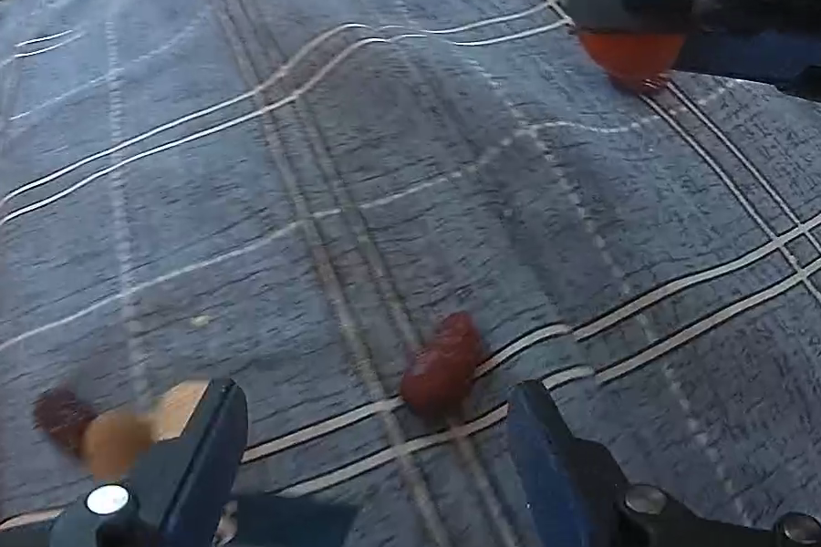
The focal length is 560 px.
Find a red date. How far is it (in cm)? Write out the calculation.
Location: (441, 364)
Edges: (413, 412), (477, 329)
Size in pixels = sqrt((477 - 413)^2 + (412 - 329)^2) = 105 px
Real size ≈ 2.8 cm
Depth = focal length * real size / size in pixels = 560 * 2.8 / 105 = 14.9 cm
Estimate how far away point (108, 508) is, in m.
0.069
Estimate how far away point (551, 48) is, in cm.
22.8
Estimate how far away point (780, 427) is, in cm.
12.3
